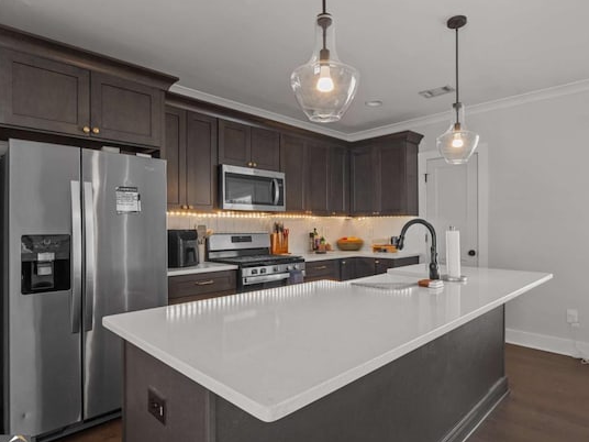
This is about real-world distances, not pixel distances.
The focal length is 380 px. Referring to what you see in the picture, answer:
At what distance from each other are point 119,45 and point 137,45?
14cm

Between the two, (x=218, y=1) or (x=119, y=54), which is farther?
(x=119, y=54)

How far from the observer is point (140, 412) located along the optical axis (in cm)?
141

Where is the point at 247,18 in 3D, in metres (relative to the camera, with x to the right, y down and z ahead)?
(-0.29, -1.28, 2.44)

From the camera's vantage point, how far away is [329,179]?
4.85 m

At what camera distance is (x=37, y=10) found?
2.39 meters

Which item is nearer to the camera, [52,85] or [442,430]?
[442,430]

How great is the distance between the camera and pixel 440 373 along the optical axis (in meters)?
1.97

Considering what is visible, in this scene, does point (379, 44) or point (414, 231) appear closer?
point (379, 44)

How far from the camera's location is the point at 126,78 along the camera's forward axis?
9.04 feet

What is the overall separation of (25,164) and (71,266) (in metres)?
0.62

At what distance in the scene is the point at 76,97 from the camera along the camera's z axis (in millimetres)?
2550

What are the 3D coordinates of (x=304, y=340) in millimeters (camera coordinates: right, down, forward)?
(33, 362, 1154)

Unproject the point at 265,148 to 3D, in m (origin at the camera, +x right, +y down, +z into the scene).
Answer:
(-0.31, -0.77, 4.10)

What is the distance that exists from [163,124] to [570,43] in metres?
3.08

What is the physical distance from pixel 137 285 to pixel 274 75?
2044 millimetres

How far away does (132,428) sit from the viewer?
4.82ft

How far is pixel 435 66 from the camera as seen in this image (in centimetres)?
311

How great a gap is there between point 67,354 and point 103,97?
1.67 metres

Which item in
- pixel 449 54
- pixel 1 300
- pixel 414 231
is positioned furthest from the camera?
pixel 414 231

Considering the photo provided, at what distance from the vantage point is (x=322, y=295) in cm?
189

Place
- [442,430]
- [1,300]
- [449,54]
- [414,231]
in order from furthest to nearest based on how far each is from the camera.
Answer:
[414,231], [449,54], [1,300], [442,430]

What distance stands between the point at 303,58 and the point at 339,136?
239cm
